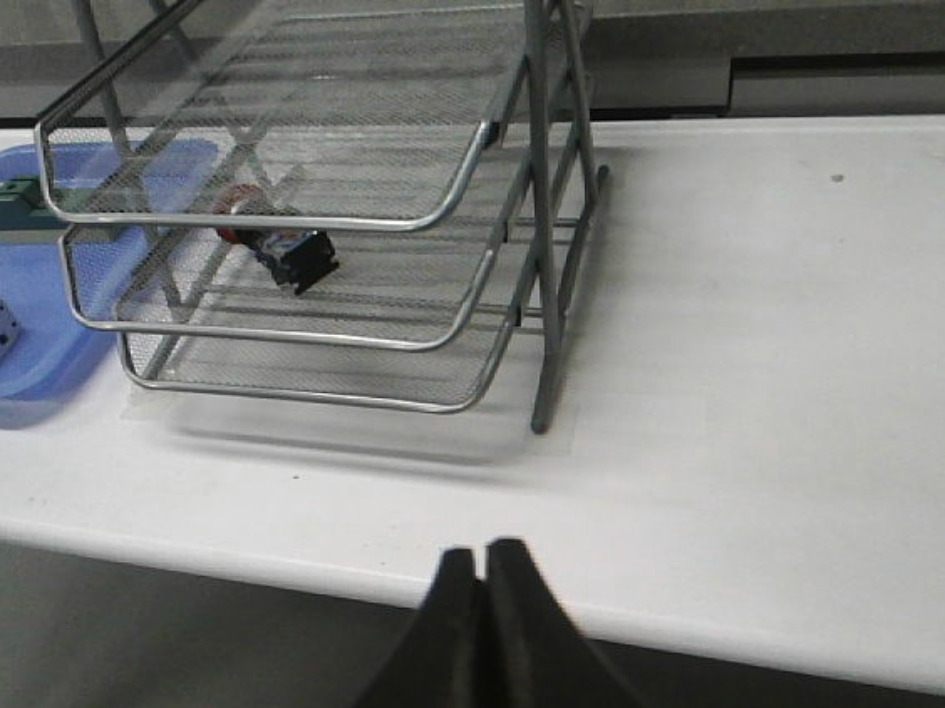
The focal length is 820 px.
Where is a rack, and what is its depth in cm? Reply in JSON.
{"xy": [392, 129], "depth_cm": 45.9}
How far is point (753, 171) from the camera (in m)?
0.65
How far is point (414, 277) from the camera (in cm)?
60.7
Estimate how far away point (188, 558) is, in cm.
48.0
